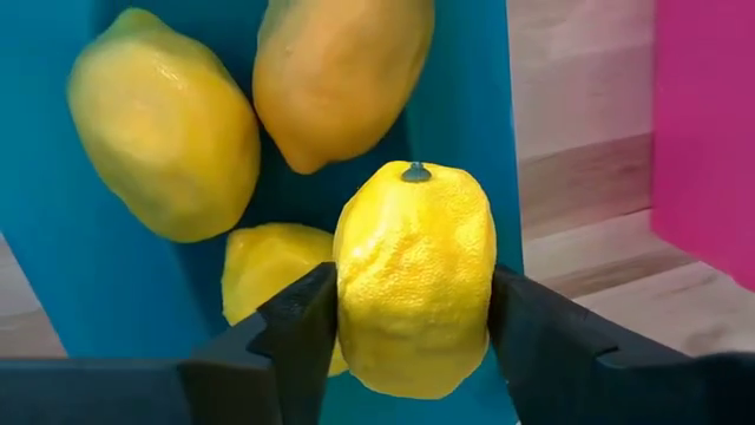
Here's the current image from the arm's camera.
How far would the fingers have to move in a straight line to touch the yellow lemon at pixel (x=415, y=231)?
1.0 inches
